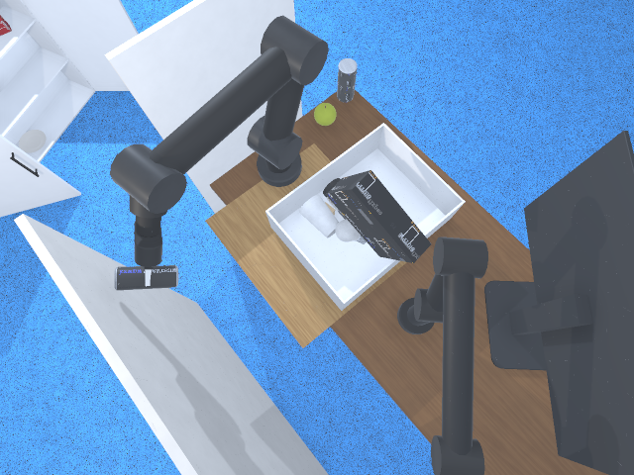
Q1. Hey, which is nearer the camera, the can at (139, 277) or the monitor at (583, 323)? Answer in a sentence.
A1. That's the monitor.

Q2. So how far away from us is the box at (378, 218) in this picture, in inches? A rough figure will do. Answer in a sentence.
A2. The box at (378, 218) sits about 31 inches away.

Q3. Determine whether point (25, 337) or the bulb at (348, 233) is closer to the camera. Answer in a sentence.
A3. The bulb at (348, 233) is nearer.

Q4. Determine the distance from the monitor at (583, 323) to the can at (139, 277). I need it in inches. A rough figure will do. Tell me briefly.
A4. Looks like 36 inches.

